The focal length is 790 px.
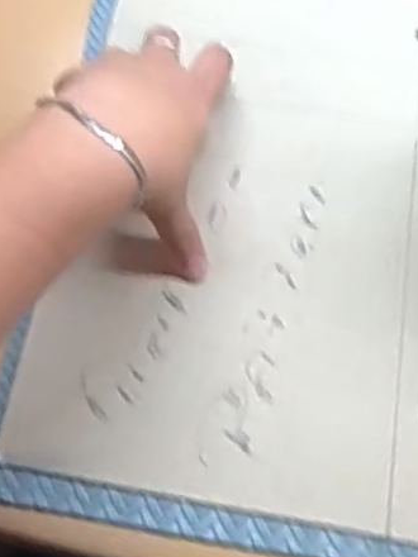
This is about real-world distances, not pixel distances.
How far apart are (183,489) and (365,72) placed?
244 millimetres

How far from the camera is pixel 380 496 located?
384 millimetres

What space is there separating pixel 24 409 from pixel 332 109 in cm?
22.8

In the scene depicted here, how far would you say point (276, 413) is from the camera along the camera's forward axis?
0.398m

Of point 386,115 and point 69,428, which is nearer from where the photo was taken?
point 69,428

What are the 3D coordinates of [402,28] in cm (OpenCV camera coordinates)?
(11.4, -14.6, 45.0)

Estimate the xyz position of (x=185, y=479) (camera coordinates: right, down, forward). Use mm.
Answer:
(-11, 92, 389)

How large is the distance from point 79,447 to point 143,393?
0.127 feet

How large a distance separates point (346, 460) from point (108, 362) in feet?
0.402

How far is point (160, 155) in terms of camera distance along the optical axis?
32.9cm

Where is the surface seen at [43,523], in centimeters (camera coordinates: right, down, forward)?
(-7.6, 11.1, 38.9)

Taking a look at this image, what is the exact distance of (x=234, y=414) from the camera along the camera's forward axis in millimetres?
397

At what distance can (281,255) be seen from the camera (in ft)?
1.377

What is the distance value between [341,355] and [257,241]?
0.234ft

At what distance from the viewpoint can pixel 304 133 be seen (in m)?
0.437

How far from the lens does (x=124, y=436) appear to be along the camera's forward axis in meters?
0.395

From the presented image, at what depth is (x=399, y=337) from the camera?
40.5cm

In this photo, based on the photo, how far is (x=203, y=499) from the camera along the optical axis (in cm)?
38.8

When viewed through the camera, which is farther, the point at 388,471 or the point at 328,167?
the point at 328,167

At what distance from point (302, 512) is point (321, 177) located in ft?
0.548
